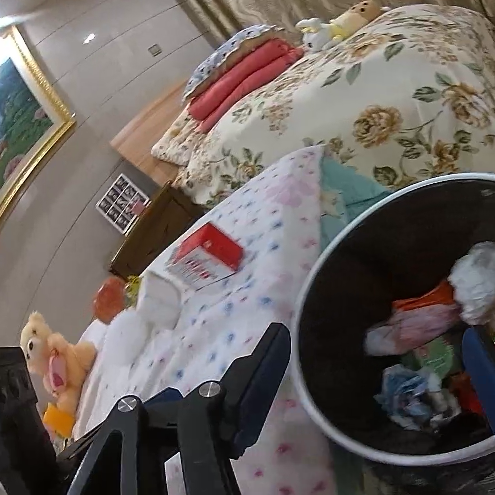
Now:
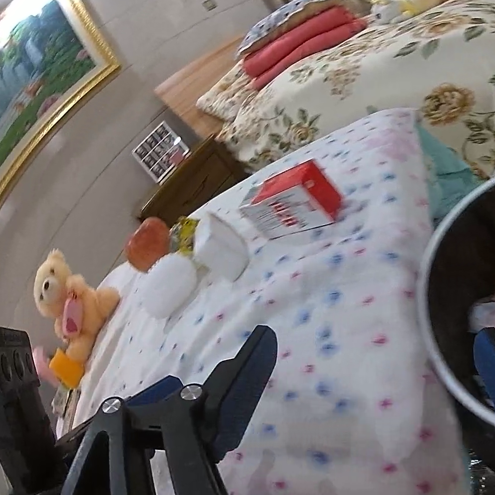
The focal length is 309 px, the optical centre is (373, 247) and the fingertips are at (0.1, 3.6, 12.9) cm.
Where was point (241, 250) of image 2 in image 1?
[175, 302]
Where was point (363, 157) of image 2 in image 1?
[261, 207]
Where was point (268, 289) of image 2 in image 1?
[189, 335]
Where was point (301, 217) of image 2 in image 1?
[211, 270]
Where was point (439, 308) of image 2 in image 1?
[319, 341]
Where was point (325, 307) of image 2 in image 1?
[225, 346]
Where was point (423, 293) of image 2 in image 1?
[296, 330]
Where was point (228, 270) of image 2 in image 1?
[164, 321]
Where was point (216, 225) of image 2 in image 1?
[154, 282]
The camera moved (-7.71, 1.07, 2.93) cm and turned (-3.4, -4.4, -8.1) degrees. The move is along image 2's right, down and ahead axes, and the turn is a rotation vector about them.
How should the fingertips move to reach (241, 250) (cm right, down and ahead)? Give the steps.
In image 1: (175, 302)
Lens distortion: too large to triangulate
Estimated depth: about 27.7 cm
Right of the camera: about -12.5 cm
Down from the camera: about 0.2 cm
Offset = (right, down, depth) - fingertips = (-12.5, 0.2, 27.7) - (0.1, 3.6, 12.9) = (-12.6, -3.4, 14.8) cm
Between the fingers? no
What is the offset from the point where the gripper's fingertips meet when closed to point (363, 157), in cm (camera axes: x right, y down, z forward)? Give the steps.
In image 1: (261, 207)
Lens distortion: too large to triangulate
Estimated depth: about 29.1 cm
Right of the camera: about -1.0 cm
Down from the camera: about -8.7 cm
Offset = (right, down, depth) - fingertips = (-1.0, -8.7, 29.1) - (0.1, 3.6, 12.9) = (-1.1, -12.3, 16.2) cm
Between the fingers? no
